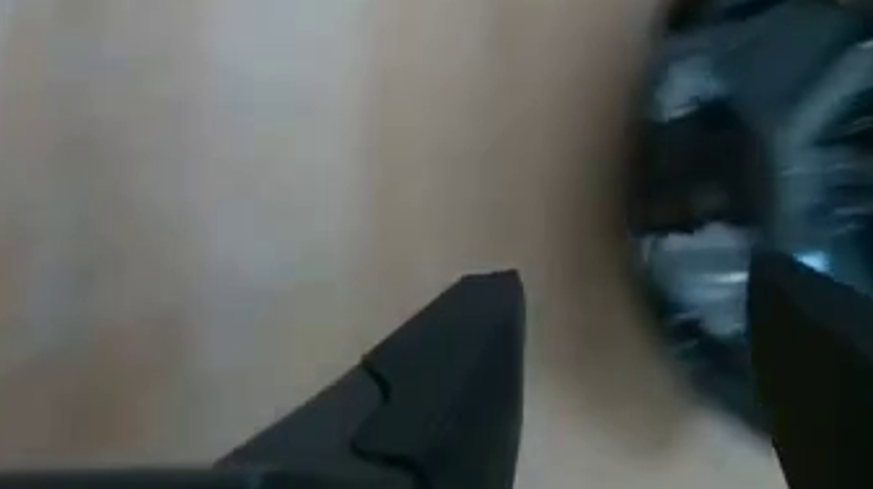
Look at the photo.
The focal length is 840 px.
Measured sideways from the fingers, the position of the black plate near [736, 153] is two centimetres right.
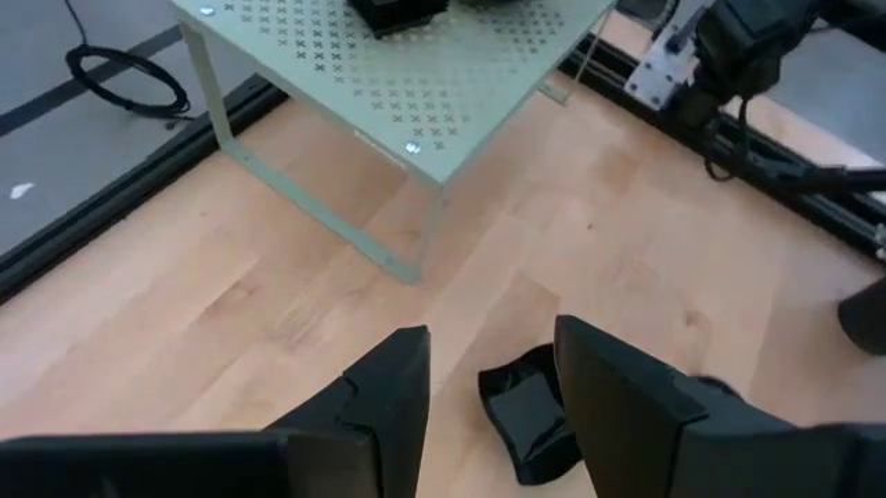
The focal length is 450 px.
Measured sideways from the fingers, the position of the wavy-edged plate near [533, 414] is six centimetres right.
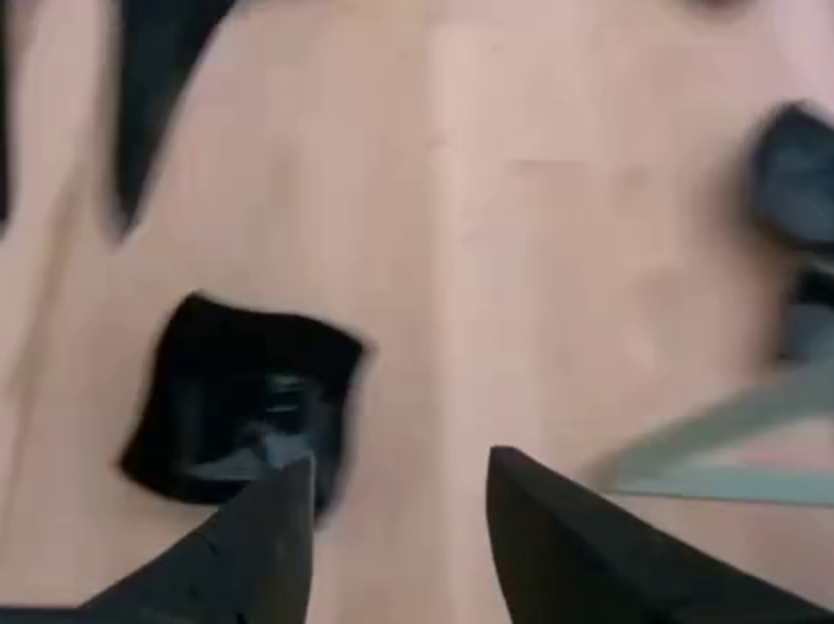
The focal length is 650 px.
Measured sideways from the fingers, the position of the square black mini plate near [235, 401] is five centimetres left.
